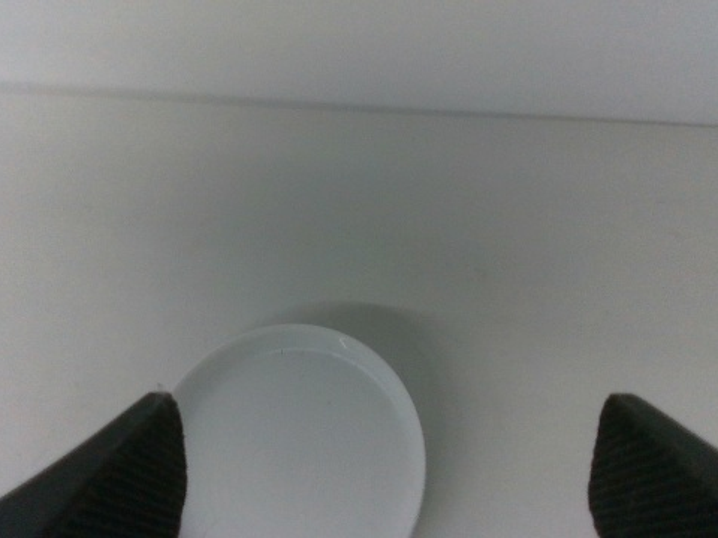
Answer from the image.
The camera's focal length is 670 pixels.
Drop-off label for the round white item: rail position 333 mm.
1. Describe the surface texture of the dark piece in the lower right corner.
Fine parallel ridges
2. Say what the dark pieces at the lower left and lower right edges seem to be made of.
Dark rubber or plastic
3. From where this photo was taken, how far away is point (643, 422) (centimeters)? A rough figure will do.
11
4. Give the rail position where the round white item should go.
The round white item should go to rail position 333 mm.
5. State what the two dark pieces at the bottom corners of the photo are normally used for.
They are normally used for gripping and holding objects.
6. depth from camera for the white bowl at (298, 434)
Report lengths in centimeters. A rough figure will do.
44
